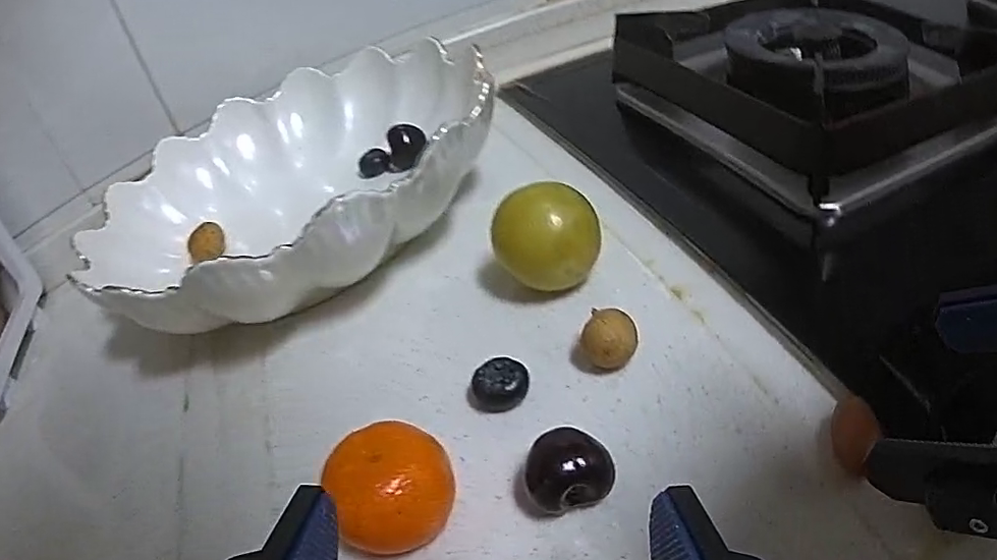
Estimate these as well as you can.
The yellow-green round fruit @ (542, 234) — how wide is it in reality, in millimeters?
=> 46 mm
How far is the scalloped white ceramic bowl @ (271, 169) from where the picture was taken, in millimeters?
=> 445 mm
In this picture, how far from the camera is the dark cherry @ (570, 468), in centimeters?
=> 19 cm
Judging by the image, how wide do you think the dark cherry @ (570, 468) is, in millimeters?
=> 28 mm
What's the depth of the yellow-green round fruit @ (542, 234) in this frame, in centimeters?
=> 25 cm
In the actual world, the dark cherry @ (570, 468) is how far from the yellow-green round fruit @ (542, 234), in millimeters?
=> 105 mm
